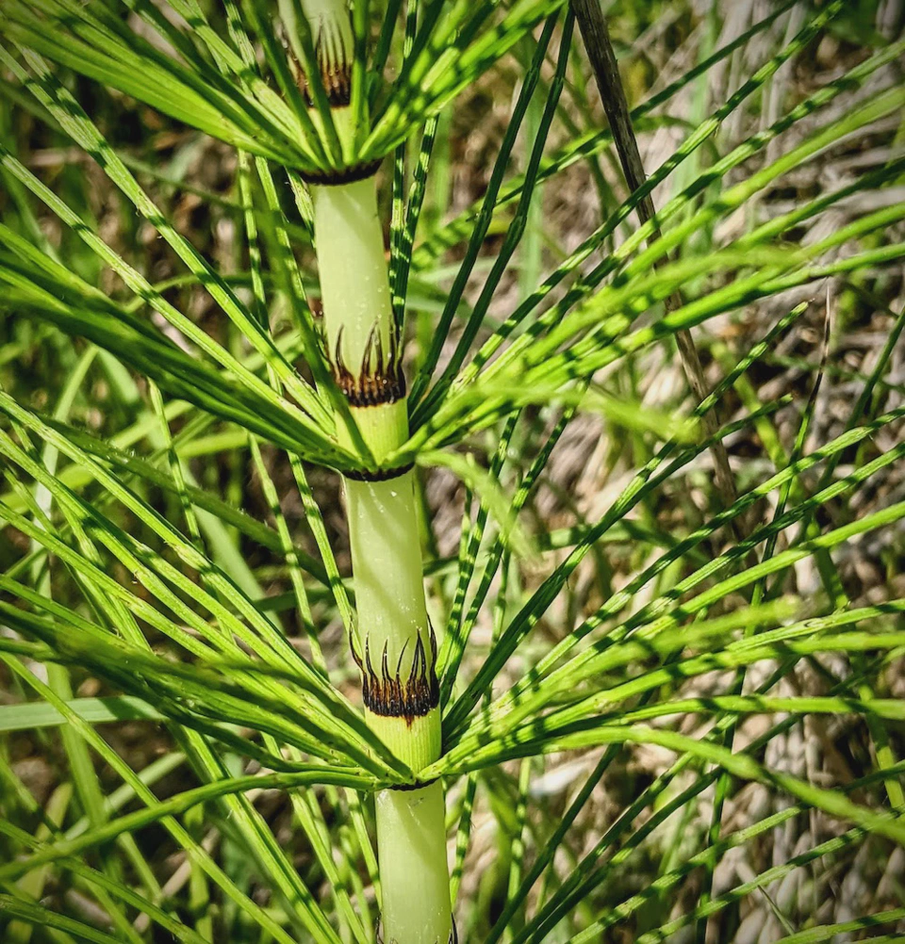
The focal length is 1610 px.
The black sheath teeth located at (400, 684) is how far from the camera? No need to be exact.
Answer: 0.26 m
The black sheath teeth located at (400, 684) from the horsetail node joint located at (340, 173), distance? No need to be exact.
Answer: 0.08 m
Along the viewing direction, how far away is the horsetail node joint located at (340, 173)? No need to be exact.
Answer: 0.24 m
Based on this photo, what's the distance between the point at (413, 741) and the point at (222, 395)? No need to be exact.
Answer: 0.07 m
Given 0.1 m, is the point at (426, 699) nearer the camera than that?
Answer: no
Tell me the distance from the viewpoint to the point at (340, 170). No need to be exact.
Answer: 0.24 m
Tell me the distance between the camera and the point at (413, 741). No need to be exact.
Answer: 0.27 m
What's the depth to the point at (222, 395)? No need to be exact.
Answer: 0.22 m
